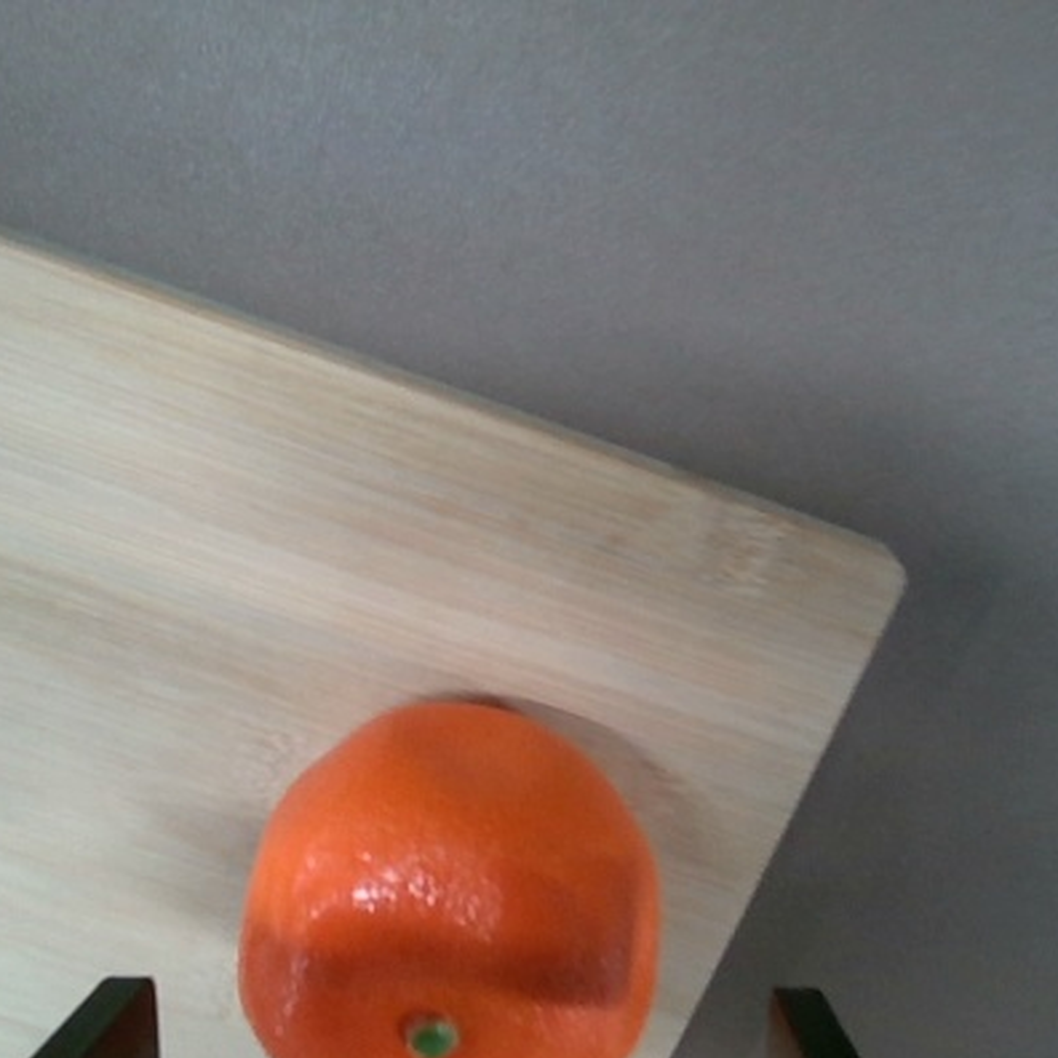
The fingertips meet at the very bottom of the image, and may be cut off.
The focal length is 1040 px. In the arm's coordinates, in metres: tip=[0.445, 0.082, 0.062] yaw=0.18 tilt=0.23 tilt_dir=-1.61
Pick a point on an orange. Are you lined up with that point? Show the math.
Orange: pixel (447, 968)
Spot straight below the gripper: (464, 1041)
Error right in the picture ≈ -0.002 m
Error up in the picture ≈ 0.013 m
Picture right, in the arm's axes = (cos(yaw), sin(yaw)) = (cos(0.18), sin(0.18)) = (0.984, 0.179)
Picture up, in the arm's axes = (-sin(yaw), cos(yaw)) = (-0.179, 0.984)
Move = error right * picture right + error up * picture up = -0.002 * (0.984, 0.179) + 0.013 * (-0.179, 0.984) = (-0.004, 0.012) m
Target = tip + move = (0.445, 0.082) + (-0.004, 0.012) = (0.441, 0.094) m
Length of the move = sqrt((-0.004)^2 + 0.012^2) = 0.013 m
Lined up (within 0.02 m)? 0.013 < 0.02, so yes
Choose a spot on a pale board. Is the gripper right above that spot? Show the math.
Pale board: pixel (49, 549)
Spot straight below the gripper: (464, 1041)
Error right in the picture ≈ -0.082 m
Error up in the picture ≈ 0.070 m
Picture right, in the arm's axes = (cos(yaw), sin(yaw)) = (cos(0.18), sin(0.18)) = (0.984, 0.179)
Picture up, in the arm's axes = (-sin(yaw), cos(yaw)) = (-0.179, 0.984)
Move = error right * picture right + error up * picture up = -0.082 * (0.984, 0.179) + 0.070 * (-0.179, 0.984) = (-0.093, 0.054) m
Target = tip + move = (0.445, 0.082) + (-0.093, 0.054) = (0.352, 0.136) m
Length of the move = sqrt((-0.093)^2 + 0.054^2) = 0.108 m
Lined up (within 0.02 m)? 0.108 >= 0.02, so no
